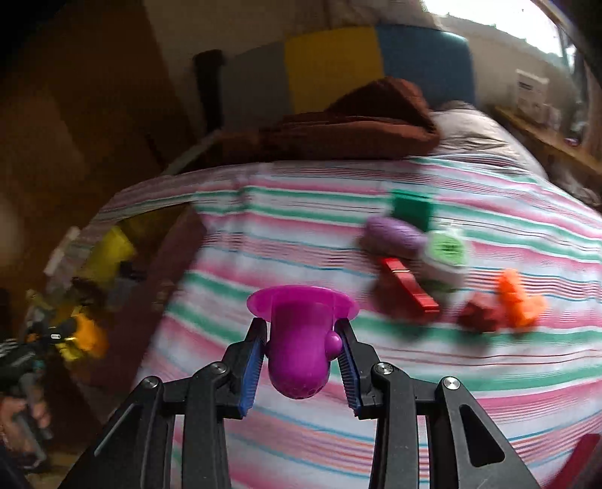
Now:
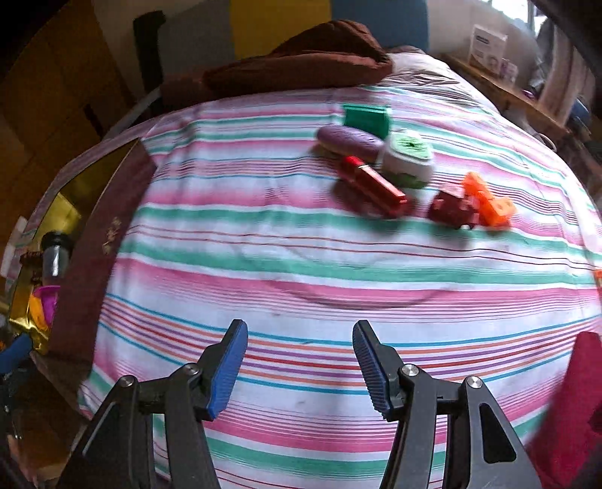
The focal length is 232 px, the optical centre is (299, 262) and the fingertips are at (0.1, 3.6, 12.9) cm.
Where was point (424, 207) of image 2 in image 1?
[454, 311]
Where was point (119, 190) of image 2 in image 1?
[171, 249]
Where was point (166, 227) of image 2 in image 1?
[211, 300]
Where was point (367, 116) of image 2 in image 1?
[411, 204]
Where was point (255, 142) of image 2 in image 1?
[303, 223]
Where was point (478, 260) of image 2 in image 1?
[494, 367]
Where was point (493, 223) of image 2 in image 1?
[519, 325]
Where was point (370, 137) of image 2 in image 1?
[411, 233]
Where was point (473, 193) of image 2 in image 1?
[505, 293]
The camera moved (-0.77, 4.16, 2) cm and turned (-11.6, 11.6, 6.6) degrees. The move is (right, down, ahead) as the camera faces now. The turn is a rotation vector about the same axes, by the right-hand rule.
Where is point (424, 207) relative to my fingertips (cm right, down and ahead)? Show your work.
Match in image 1: (454, 311)
Lens distortion: too large to triangulate
Depth by eye ≈ 18.4 cm
Right of the camera ≈ 11.3 cm
Down from the camera ≈ -5.0 cm
Offset = (right, down, depth) − fingertips = (11.3, -5.0, 18.4) − (0.1, 3.6, 12.9) = (11.2, -8.6, 5.5) cm
Between the fingers? no
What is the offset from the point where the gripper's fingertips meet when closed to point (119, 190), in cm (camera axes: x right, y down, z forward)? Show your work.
Match in image 1: (171, 249)
Lens distortion: too large to triangulate
Depth by eye ≈ 18.3 cm
Right of the camera ≈ -19.3 cm
Down from the camera ≈ -7.8 cm
Offset = (right, down, depth) − fingertips = (-19.3, -7.8, 18.3) − (0.1, 3.6, 12.9) = (-19.4, -11.4, 5.4) cm
Between the fingers? no
